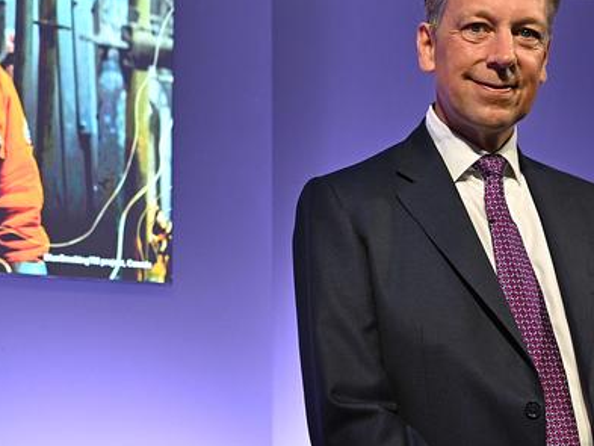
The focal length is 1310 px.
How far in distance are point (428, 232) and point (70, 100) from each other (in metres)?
3.74

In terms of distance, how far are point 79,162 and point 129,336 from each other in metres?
0.73

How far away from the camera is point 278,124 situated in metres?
6.16

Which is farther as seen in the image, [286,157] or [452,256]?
[286,157]

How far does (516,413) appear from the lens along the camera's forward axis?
1524mm

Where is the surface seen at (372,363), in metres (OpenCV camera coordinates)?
(0.09, 0.17, 1.56)

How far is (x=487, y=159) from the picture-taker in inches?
68.2

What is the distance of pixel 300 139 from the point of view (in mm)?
6181

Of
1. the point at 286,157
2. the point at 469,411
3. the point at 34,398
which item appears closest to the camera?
the point at 469,411

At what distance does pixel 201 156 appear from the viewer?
5.63 meters

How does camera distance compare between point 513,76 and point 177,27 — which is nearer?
point 513,76

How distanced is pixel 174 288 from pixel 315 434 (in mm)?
3918

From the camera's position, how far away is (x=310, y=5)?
628 centimetres

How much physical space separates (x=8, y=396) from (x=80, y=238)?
2.17 ft

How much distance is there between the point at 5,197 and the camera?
4958mm

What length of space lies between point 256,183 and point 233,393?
0.91 meters

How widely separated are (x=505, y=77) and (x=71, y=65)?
377 cm

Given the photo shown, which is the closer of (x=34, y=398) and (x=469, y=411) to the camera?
(x=469, y=411)

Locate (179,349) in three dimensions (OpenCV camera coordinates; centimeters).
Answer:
(-49, 52, 545)

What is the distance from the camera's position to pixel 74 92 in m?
5.20

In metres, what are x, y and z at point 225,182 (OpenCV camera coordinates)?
(-0.31, -0.18, 5.66)

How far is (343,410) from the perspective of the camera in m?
1.52

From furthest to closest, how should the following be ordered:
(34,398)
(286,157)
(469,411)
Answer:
1. (286,157)
2. (34,398)
3. (469,411)
